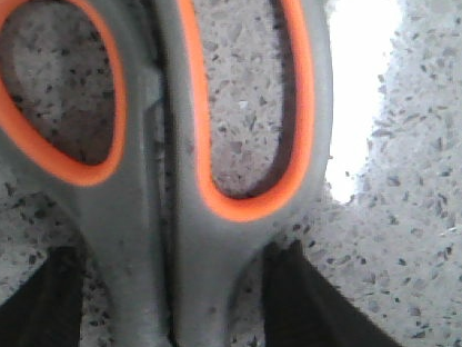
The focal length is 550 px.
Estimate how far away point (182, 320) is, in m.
0.12
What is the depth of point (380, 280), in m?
0.12
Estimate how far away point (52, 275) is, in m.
0.10
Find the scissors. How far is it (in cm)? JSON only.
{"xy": [170, 340], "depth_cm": 12.2}
